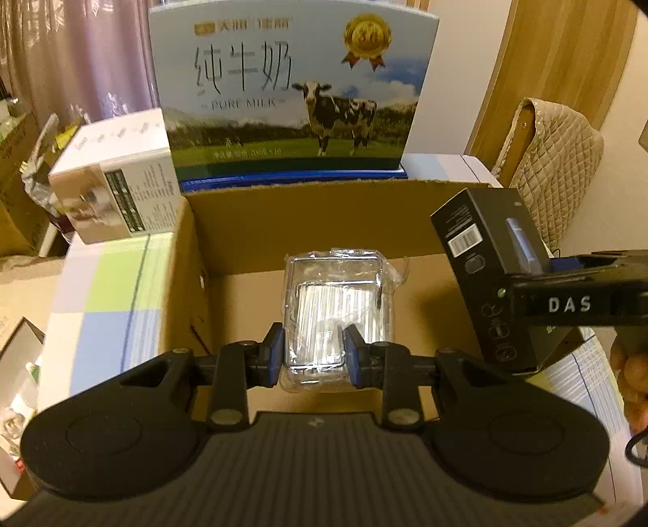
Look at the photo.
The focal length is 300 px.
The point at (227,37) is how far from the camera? The point at (227,37) sits about 20.8 cm away.
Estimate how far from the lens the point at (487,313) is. The camera is 17.1 cm from the point at (487,313).
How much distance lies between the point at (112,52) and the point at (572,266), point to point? ~155.3 cm
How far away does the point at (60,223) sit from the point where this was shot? That's 71.3 cm.
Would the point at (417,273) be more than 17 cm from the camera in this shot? Yes.
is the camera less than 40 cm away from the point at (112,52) No.
